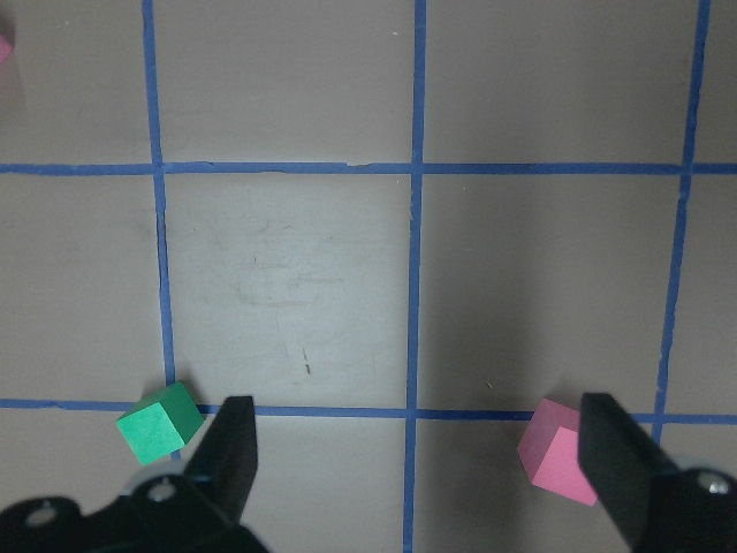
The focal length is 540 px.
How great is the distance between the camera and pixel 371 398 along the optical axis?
53.2 cm

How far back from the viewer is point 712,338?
50.8 centimetres

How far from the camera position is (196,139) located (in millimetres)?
493

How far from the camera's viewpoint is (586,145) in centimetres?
48.1

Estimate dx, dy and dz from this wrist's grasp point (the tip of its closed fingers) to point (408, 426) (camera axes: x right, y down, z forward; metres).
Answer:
(0.019, 0.113, 0.377)

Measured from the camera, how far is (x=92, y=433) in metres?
0.551

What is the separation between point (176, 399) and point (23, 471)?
20.4 centimetres

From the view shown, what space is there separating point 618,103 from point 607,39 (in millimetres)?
55

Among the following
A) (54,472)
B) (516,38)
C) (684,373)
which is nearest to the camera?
(516,38)

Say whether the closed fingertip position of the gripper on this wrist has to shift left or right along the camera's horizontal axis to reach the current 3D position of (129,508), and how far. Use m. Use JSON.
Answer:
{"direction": "left", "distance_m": 0.055}

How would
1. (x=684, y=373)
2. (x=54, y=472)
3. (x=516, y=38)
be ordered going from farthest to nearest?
(x=54, y=472)
(x=684, y=373)
(x=516, y=38)

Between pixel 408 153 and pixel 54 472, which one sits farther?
pixel 54 472

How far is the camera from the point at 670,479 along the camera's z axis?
0.105 metres

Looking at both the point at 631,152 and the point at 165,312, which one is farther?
the point at 165,312

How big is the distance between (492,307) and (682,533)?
1.421 ft

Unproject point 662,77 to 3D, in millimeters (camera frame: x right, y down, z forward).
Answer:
(248, -172, 468)

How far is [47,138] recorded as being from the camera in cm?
49.8

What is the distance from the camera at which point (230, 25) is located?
474 millimetres

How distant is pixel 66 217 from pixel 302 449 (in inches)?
12.66

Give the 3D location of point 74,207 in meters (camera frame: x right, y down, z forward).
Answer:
(-0.288, -0.063, 0.509)

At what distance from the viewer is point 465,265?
0.505m

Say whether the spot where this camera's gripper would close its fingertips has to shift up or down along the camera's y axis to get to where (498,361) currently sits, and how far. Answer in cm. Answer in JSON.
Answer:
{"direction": "down", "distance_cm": 4.5}

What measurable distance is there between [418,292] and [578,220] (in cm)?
16.0

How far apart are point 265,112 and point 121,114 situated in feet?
0.436

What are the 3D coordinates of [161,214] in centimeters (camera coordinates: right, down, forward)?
(-20.3, -5.6, 50.7)

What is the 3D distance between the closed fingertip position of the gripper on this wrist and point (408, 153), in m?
0.361

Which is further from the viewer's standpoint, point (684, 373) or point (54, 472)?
point (54, 472)
